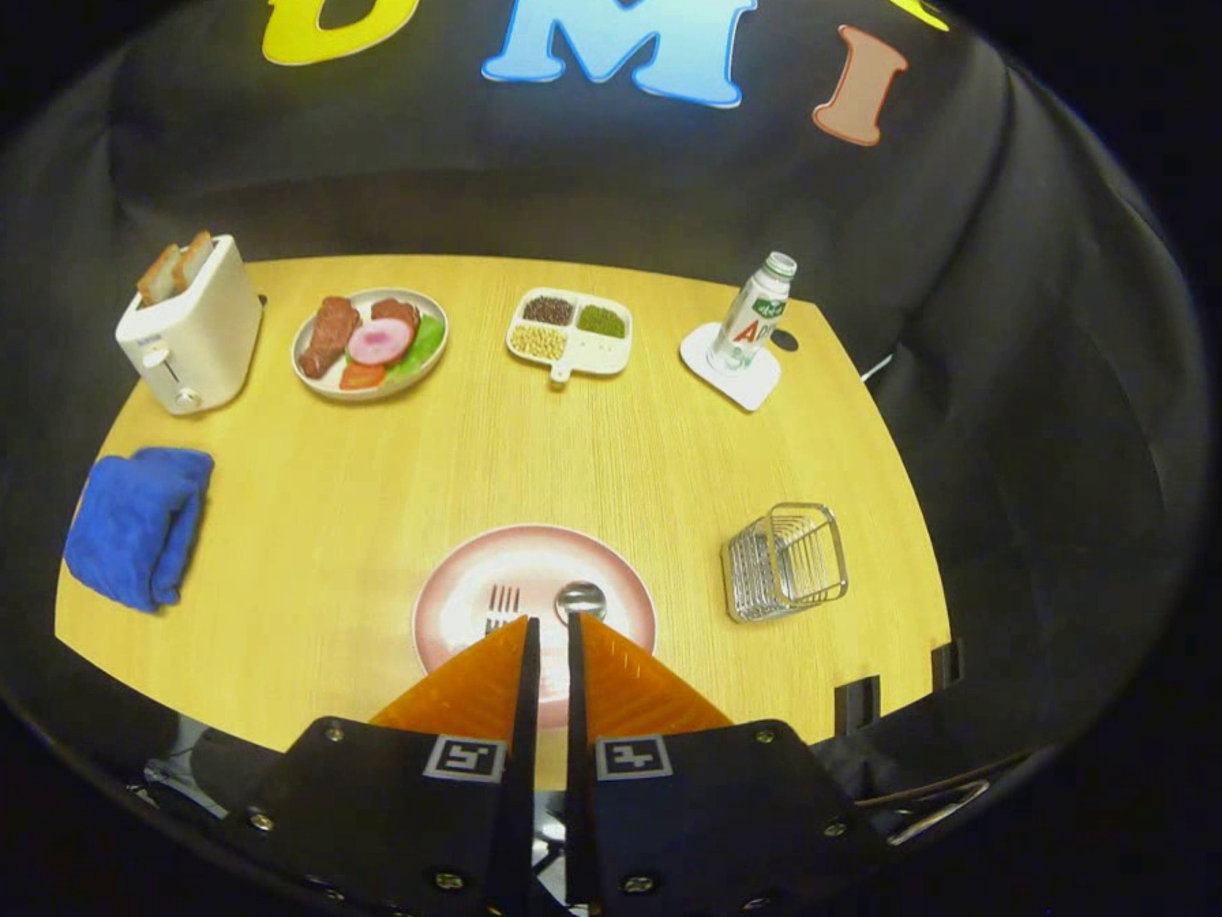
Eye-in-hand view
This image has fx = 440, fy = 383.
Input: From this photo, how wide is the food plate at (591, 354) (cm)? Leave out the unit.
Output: 15.6
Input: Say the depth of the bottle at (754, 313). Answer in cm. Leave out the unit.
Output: 48.4
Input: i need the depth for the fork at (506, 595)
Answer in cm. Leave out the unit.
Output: 34.7
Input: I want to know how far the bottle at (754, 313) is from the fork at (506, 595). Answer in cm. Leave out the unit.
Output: 45.2
